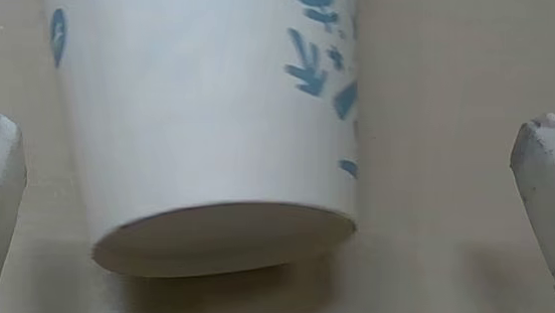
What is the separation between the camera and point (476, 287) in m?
0.150

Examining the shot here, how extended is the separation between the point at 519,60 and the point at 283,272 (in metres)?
0.089

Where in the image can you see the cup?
(195, 59)

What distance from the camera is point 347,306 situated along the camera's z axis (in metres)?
0.145

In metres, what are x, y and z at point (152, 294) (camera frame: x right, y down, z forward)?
(-0.028, 0.031, 0.143)

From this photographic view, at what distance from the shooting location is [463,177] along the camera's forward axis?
16.4 cm

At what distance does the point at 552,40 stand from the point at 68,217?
0.450 feet

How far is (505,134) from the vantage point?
0.561 feet

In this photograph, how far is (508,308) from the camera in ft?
0.488

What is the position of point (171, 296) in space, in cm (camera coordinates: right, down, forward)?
(-2.4, 3.1, 14.3)

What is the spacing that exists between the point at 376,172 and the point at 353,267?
2.6cm

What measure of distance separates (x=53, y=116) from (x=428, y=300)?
0.331 ft

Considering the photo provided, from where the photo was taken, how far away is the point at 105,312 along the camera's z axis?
0.140 meters

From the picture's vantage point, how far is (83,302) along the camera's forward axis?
0.462ft

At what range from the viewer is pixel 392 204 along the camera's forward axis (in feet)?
0.520
